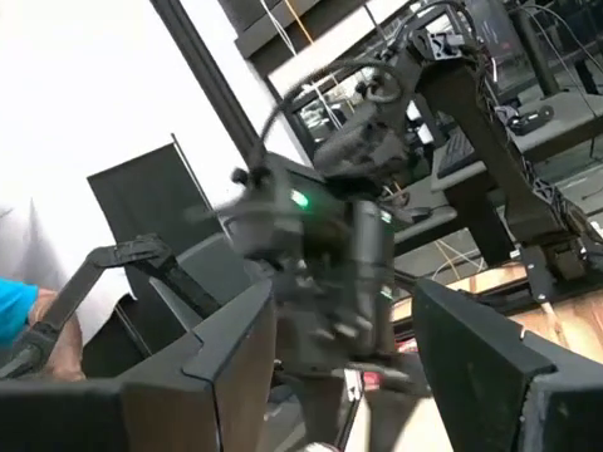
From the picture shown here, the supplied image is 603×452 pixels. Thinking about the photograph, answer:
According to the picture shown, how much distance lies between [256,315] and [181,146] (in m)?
2.757

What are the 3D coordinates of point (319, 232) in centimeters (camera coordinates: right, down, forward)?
(1.4, 0.5, 29.9)

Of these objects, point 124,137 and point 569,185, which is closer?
point 124,137

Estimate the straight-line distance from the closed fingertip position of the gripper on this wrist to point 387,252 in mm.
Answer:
223

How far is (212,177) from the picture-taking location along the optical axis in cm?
276.0

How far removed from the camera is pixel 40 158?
2.166 meters

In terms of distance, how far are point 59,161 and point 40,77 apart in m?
0.503

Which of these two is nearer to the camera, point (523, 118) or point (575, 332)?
point (575, 332)

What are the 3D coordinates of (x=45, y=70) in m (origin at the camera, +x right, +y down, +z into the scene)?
(-1.435, -0.871, 2.302)

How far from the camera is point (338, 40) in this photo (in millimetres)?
3279

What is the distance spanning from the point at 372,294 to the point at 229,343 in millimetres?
244

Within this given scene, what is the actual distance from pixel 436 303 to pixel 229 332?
0.045 meters

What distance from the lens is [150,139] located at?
2551 millimetres

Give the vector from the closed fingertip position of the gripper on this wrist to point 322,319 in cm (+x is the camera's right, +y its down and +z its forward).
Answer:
(0.1, 4.7, 17.4)

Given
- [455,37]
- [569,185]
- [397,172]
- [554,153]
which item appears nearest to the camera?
[397,172]

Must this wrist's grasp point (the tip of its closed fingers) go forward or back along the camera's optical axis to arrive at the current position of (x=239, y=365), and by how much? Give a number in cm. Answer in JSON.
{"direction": "back", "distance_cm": 4.1}

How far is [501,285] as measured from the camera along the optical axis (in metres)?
0.695

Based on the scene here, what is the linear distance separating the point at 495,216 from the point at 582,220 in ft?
1.473

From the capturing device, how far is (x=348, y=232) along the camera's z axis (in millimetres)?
317

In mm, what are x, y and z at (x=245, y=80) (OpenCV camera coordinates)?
(-479, -1248, 3512)

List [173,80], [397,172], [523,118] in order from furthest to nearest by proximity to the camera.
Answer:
[173,80]
[523,118]
[397,172]

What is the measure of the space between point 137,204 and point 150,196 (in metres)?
0.093

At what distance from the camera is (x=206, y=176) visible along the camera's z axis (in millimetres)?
2732

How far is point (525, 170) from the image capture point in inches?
22.04

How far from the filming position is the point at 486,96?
1.716ft

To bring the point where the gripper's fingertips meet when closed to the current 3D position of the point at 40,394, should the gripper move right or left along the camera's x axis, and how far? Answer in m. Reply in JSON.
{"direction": "left", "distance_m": 0.036}

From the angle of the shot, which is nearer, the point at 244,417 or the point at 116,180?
the point at 244,417
